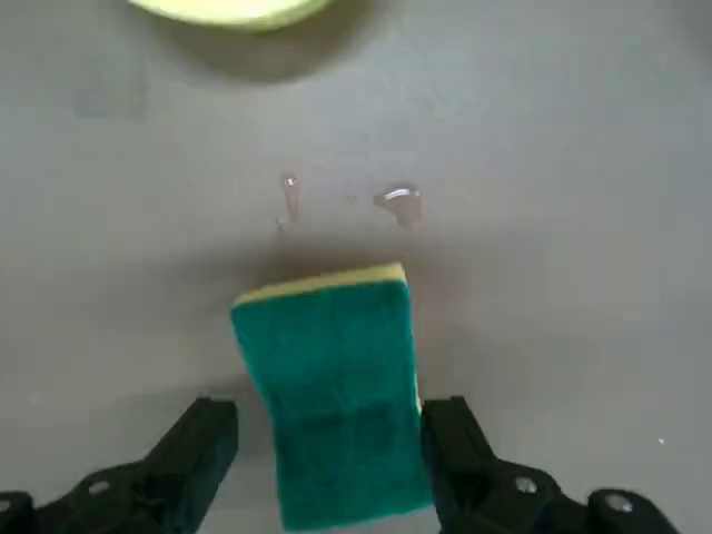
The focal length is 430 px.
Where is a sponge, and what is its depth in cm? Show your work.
Pixel: (325, 339)
Edge pixels: (271, 412), (415, 384)
Size in pixels = √((415 - 271)² + (412 - 384)²) = 147 px
Actual size ≈ 5.6 cm
Distance = focal length · actual size / size in pixels = 430 · 5.6 / 147 = 16.4 cm
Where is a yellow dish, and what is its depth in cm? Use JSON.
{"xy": [265, 17], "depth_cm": 15.0}
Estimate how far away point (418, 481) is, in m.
0.170
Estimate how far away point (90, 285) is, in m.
0.188
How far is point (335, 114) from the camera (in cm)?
17.4
